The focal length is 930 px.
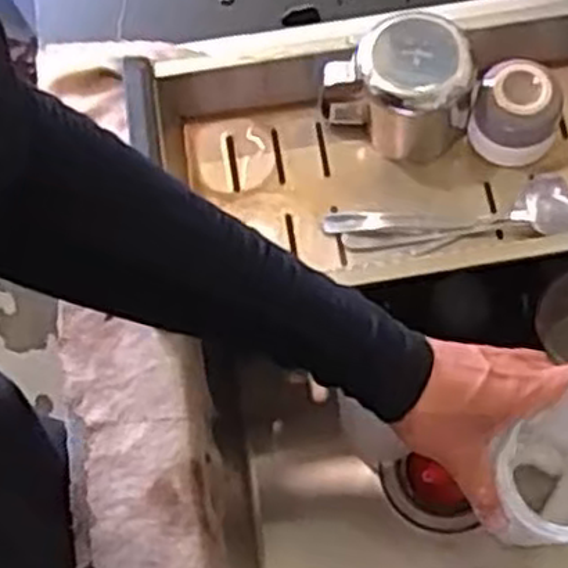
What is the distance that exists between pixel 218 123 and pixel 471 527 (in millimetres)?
379

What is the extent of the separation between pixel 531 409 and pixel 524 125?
22.4 cm

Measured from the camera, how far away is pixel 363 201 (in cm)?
69.9

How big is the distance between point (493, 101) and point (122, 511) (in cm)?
37.6

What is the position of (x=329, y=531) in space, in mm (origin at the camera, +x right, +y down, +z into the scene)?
(49, 272, 1010)

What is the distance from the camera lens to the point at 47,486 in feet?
1.90

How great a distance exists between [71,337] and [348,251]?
203 mm

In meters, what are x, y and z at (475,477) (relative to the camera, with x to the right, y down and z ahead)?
(0.119, 0.120, 0.562)

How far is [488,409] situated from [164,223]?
0.22 meters

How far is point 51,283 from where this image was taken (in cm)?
48.1

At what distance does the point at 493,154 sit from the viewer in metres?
0.69

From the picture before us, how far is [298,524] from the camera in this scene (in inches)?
40.20

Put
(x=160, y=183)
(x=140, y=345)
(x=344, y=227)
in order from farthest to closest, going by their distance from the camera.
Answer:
1. (x=344, y=227)
2. (x=140, y=345)
3. (x=160, y=183)

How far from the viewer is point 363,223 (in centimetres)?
68.0

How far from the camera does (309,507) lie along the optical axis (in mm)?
1022

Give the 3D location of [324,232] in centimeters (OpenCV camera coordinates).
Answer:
(3.1, -3.8, 68.9)

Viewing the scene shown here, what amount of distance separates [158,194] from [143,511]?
0.697ft

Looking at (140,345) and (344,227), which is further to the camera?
(344,227)

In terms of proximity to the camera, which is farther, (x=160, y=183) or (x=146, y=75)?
(x=146, y=75)

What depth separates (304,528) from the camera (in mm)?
1017

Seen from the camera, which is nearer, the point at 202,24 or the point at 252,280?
the point at 252,280

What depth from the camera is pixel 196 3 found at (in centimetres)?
72.8

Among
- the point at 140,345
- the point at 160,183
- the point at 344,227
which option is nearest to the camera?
the point at 160,183
